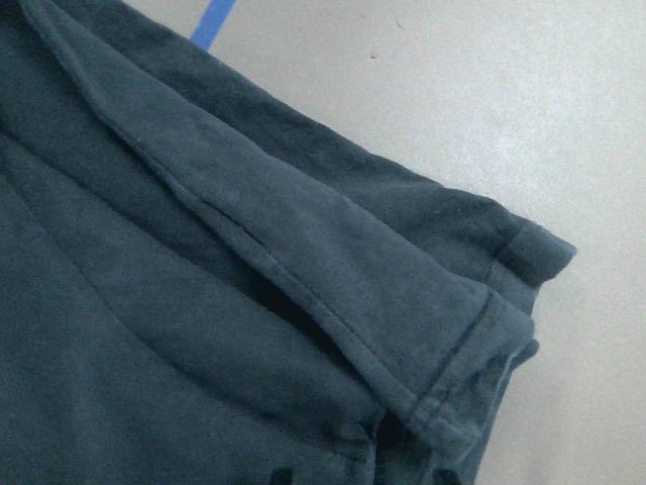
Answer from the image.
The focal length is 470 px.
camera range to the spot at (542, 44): 22.6 cm
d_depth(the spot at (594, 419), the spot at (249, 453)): 3.2 cm
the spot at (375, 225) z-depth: 17.5 cm
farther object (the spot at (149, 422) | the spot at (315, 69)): The spot at (315, 69)
